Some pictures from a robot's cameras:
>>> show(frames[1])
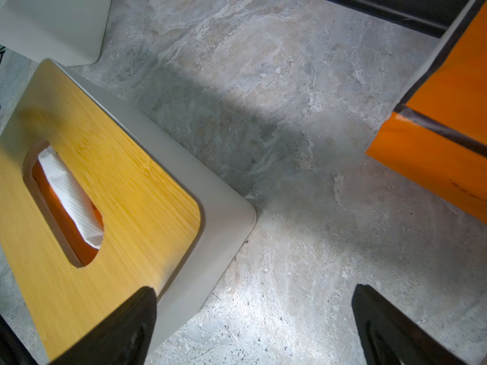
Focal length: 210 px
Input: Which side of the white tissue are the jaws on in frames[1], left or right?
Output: right
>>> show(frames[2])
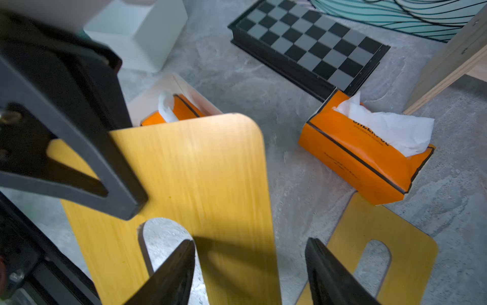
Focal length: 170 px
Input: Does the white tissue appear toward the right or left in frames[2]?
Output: right
